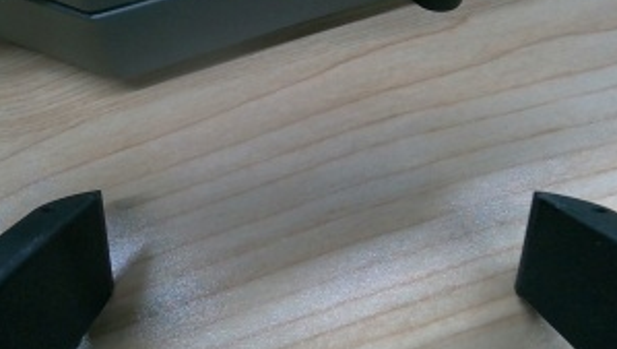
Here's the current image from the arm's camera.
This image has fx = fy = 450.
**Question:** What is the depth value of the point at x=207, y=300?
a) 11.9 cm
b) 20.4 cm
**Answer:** a)

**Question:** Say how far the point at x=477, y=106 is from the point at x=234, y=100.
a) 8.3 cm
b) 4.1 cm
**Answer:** a)

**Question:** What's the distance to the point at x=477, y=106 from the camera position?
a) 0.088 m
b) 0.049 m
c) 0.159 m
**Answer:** c)

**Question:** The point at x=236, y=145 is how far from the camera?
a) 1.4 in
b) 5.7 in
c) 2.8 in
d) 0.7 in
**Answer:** b)

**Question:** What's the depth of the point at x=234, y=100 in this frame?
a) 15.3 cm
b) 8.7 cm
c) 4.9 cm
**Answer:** a)

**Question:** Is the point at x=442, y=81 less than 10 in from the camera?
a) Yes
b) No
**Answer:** a)

